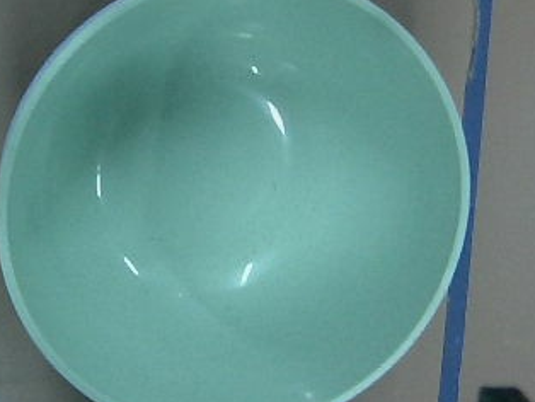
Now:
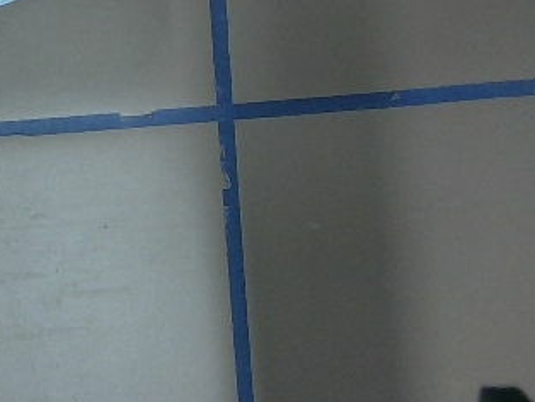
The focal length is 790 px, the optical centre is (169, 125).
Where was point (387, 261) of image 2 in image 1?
out of view
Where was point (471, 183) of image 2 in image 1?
out of view
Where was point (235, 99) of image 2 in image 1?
out of view
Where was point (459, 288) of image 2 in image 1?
out of view
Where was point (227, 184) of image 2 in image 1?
out of view
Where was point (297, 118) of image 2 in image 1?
out of view
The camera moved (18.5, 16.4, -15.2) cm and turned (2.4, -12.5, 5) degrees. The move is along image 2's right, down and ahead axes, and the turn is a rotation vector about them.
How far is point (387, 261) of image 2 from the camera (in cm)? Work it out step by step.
Same point in image 1: out of view, so can't triangulate
Depth ≈ 48.5 cm
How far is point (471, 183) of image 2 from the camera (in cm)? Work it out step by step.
Same point in image 1: out of view, so can't triangulate
Depth ≈ 47.8 cm
